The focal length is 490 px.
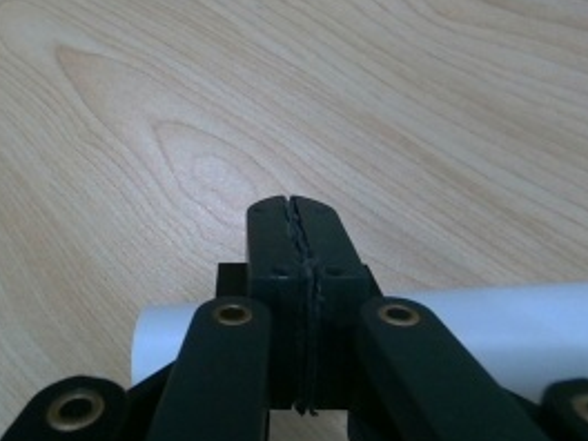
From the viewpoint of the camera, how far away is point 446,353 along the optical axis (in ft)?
0.212

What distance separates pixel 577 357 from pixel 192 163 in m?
0.108

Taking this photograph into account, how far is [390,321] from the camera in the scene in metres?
0.071

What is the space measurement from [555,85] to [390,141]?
0.175ft

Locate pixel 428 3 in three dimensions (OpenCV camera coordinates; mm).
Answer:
(46, -75, 170)

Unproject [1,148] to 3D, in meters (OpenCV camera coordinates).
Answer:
(-0.099, -0.024, 0.154)

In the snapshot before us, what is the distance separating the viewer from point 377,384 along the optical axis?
6.5 centimetres

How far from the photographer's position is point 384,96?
15.5 centimetres

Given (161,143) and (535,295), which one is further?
(161,143)

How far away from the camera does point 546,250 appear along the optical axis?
132 millimetres

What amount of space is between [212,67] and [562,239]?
11.7 cm

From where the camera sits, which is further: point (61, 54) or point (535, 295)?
point (61, 54)

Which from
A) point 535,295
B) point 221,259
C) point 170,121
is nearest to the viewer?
point 535,295

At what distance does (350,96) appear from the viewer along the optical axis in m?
0.155

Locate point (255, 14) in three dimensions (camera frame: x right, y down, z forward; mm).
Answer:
(-14, -75, 172)

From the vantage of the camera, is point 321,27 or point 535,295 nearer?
point 535,295

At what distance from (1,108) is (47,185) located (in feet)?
0.135

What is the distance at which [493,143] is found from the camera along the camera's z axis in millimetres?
146

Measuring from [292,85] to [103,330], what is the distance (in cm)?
9.5

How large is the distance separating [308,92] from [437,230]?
60mm

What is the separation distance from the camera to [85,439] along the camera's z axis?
50mm

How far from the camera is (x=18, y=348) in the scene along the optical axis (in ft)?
0.413

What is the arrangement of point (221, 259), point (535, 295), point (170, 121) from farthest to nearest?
1. point (170, 121)
2. point (221, 259)
3. point (535, 295)
